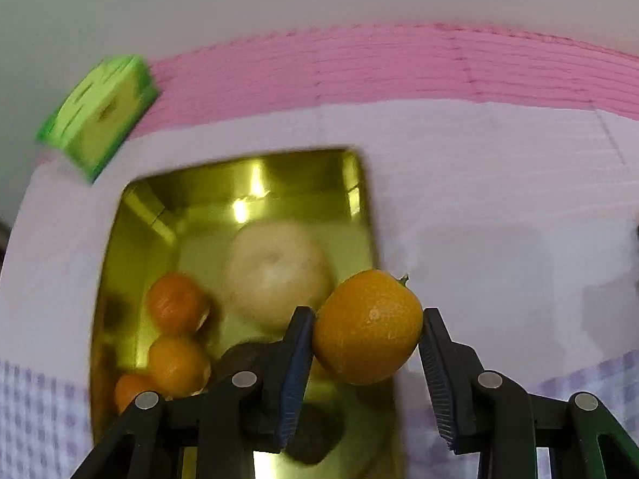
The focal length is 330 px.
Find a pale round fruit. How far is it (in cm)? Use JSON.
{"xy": [278, 270], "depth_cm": 16.6}
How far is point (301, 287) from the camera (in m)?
0.170
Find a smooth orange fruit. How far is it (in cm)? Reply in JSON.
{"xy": [368, 323], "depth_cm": 10.4}
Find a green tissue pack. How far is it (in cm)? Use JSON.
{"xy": [100, 111], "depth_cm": 23.7}
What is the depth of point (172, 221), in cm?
23.2
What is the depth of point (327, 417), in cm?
17.2
